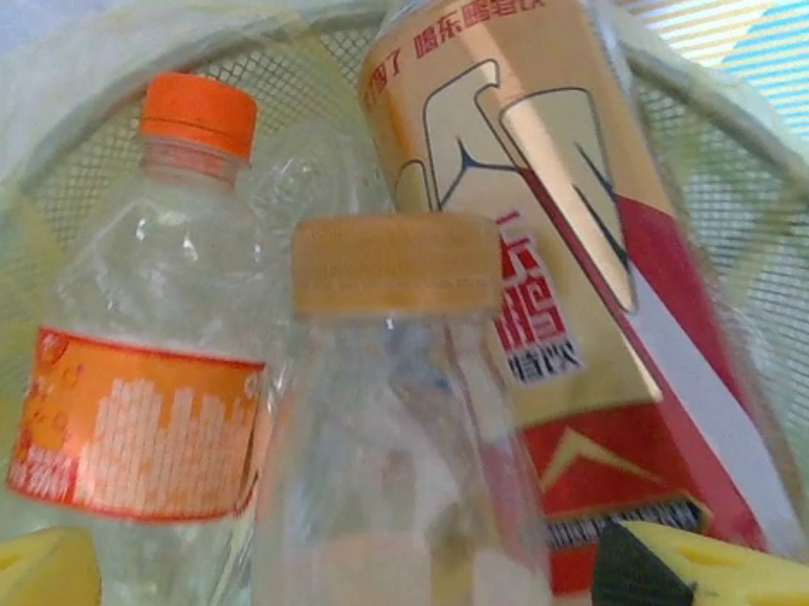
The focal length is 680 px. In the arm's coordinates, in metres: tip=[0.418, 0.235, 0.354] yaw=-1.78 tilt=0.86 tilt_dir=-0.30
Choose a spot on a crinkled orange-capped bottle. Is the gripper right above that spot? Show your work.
Crinkled orange-capped bottle: pixel (164, 337)
Going straight down, the gripper lands at: (334, 565)
Error right in the picture ≈ -0.038 m
Error up in the picture ≈ 0.052 m
Picture right, in the arm's axes = (cos(yaw), sin(yaw)) = (cos(-1.78), sin(-1.78)) = (-0.208, -0.978)
Picture up, in the arm's axes = (-sin(yaw), cos(yaw)) = (0.978, -0.208)
Move = error right × picture right + error up × picture up = -0.038 × (-0.208, -0.978) + 0.052 × (0.978, -0.208) = (0.059, 0.026) m
Goal = tip + move = (0.418, 0.235) + (0.059, 0.026) = (0.477, 0.261) m
Length of the move = √(0.059² + 0.026²) = 0.064 m
Lined up (within 0.02 m)? 0.064 ≥ 0.02, so no
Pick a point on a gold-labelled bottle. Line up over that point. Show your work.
Gold-labelled bottle: pixel (535, 182)
Going straight down, the gripper lands at: (334, 565)
Error right in the picture ≈ 0.042 m
Error up in the picture ≈ 0.074 m
Picture right, in the arm's axes = (cos(yaw), sin(yaw)) = (cos(-1.78), sin(-1.78)) = (-0.208, -0.978)
Picture up, in the arm's axes = (-sin(yaw), cos(yaw)) = (0.978, -0.208)
Move = error right × picture right + error up × picture up = 0.042 × (-0.208, -0.978) + 0.074 × (0.978, -0.208) = (0.064, -0.056) m
Goal = tip + move = (0.418, 0.235) + (0.064, -0.056) = (0.482, 0.179) m
Length of the move = √(0.064² + (-0.056)²) = 0.085 m
Lined up to begin with (within 0.02 m)? 0.085 ≥ 0.02, so no
